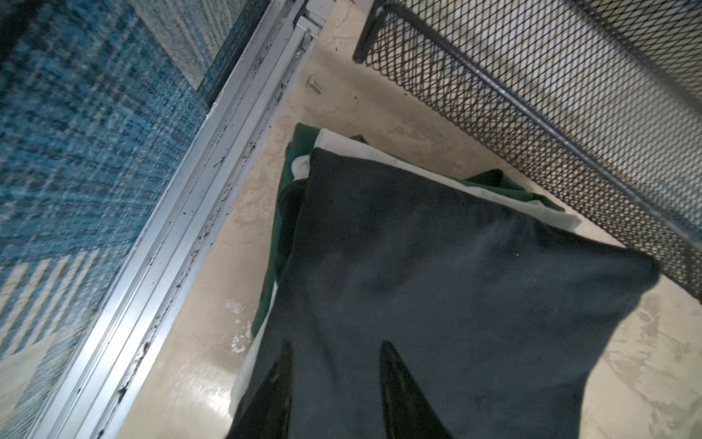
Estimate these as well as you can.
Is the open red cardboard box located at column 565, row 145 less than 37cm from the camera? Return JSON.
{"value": null}

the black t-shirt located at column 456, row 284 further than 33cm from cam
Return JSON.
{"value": false}

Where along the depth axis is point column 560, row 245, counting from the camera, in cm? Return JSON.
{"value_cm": 15.0}

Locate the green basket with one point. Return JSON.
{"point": null}

